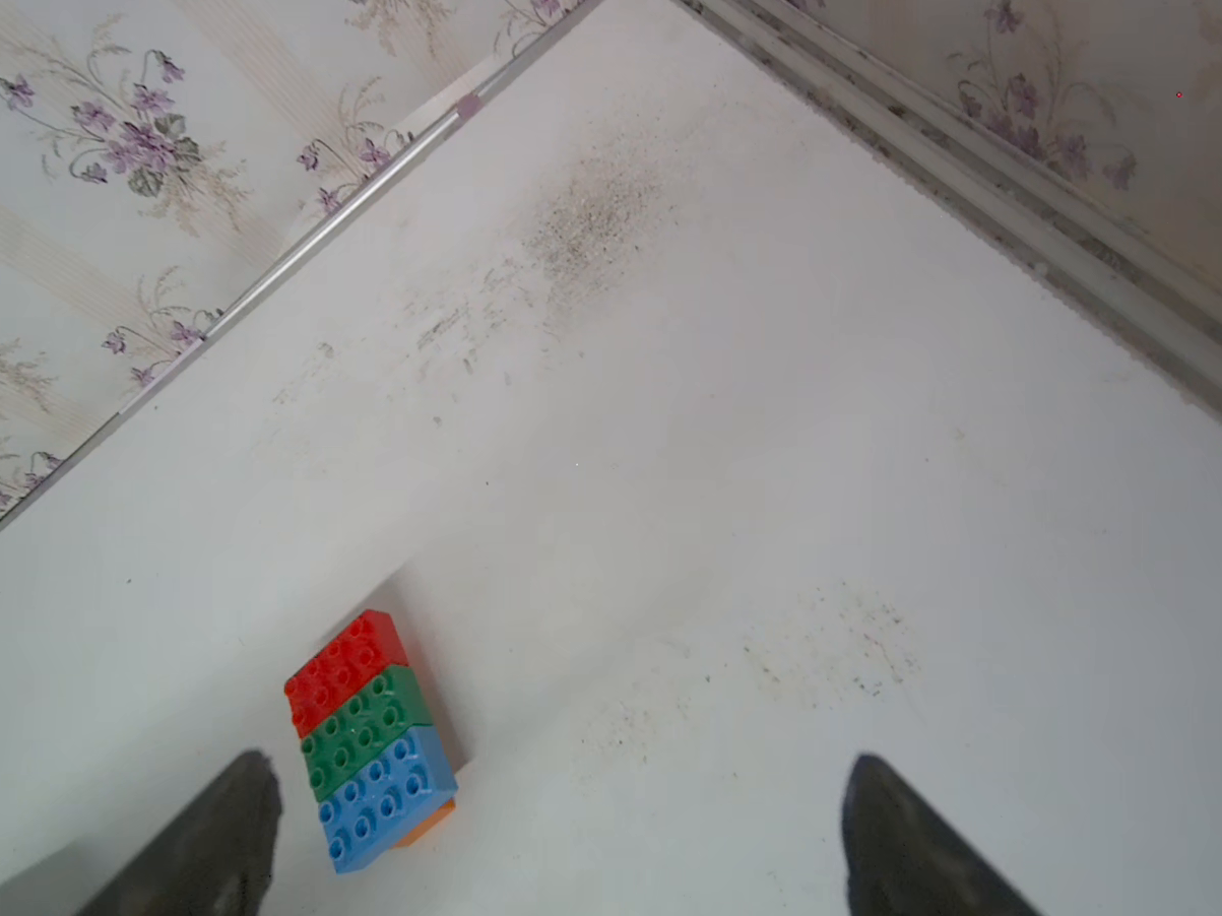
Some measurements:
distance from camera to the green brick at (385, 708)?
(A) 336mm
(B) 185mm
A
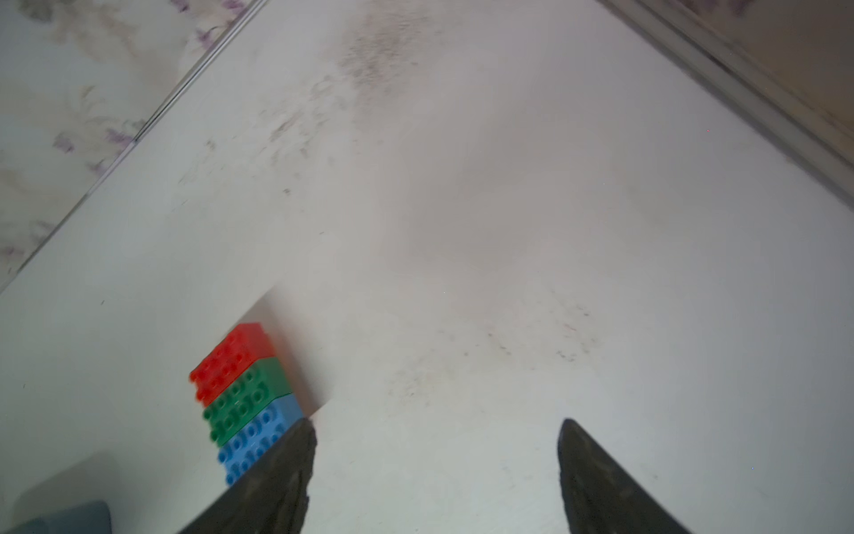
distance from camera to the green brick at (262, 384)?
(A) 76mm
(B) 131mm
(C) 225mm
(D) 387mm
C
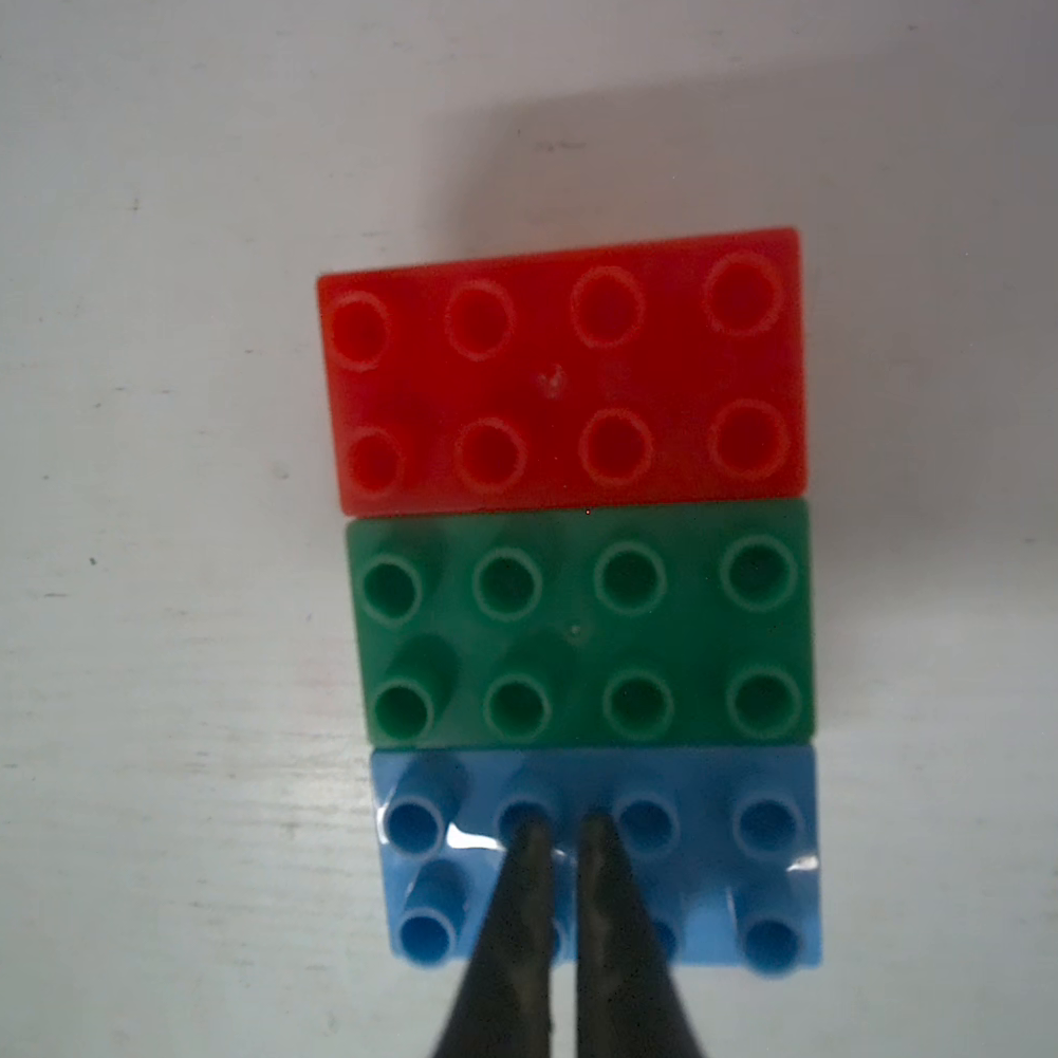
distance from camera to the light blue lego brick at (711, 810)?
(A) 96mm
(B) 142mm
A
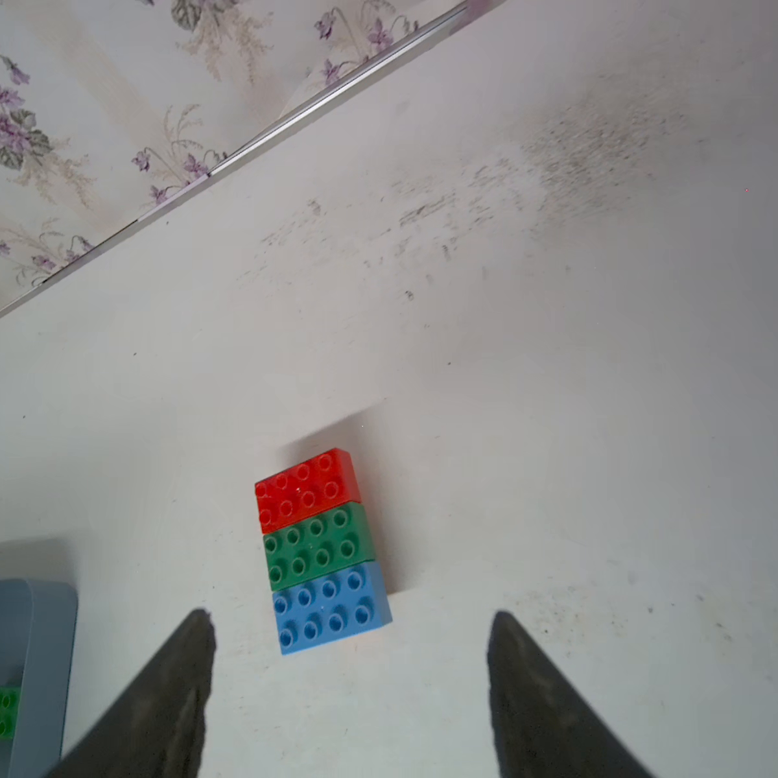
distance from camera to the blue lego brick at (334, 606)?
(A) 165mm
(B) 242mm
B
